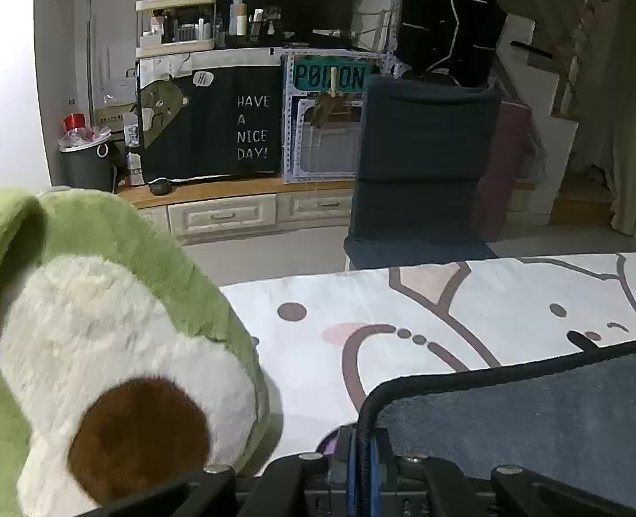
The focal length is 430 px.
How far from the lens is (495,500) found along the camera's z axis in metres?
0.078

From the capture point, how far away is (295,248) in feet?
6.326

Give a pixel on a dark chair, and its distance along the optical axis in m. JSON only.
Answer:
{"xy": [424, 169], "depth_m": 1.065}

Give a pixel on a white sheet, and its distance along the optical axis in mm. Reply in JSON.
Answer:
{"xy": [453, 314], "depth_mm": 371}

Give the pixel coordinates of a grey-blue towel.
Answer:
(557, 430)

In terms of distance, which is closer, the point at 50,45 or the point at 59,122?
the point at 50,45

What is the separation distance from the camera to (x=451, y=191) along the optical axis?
3.726ft

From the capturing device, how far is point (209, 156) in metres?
1.848

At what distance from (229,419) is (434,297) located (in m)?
0.246

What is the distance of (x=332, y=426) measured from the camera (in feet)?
0.866

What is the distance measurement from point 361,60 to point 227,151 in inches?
27.36

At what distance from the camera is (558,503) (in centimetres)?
6.7

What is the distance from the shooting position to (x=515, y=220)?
2325mm

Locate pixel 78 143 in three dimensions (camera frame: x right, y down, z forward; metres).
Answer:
(-1.033, -0.537, 1.631)

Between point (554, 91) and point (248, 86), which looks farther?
point (554, 91)

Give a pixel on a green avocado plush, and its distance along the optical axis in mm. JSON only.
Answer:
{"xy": [76, 354], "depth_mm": 158}

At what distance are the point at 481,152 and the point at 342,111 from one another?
85.7cm

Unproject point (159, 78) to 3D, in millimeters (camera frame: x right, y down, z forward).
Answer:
(-662, -771, 1619)

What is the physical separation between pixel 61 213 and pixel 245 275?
157.1 centimetres

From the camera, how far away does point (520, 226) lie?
92.56 inches

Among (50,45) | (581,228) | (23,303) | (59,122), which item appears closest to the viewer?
(23,303)
